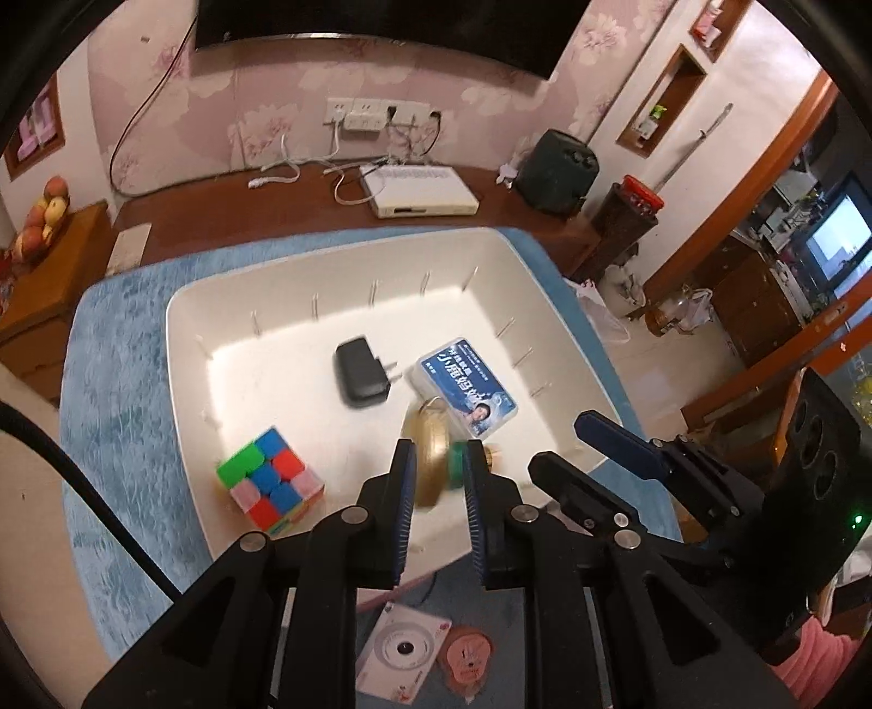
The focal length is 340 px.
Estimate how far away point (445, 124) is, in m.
0.907
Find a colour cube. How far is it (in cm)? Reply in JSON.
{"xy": [270, 480], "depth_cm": 17.0}
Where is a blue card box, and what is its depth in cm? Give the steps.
Pixel: (469, 388)
Edges: (430, 352), (493, 432)
Span in pixels = √((493 - 430)² + (432 - 352)²) = 102 px
Actual span ≈ 8.5 cm
Distance = focal length × actual span / span in pixels = 340 × 8.5 / 102 = 28.3 cm
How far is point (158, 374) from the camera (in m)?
0.227
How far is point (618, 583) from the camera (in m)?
0.054
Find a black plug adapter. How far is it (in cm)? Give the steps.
Pixel: (363, 379)
Edges: (349, 340), (371, 406)
Span in pixels = √((371 - 349)² + (406 - 340)²) = 70 px
Actual span ≈ 5.7 cm
Distance = focal length × actual span / span in pixels = 340 × 5.7 / 70 = 27.7 cm
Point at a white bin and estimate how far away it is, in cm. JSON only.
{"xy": [191, 306], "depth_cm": 20.7}
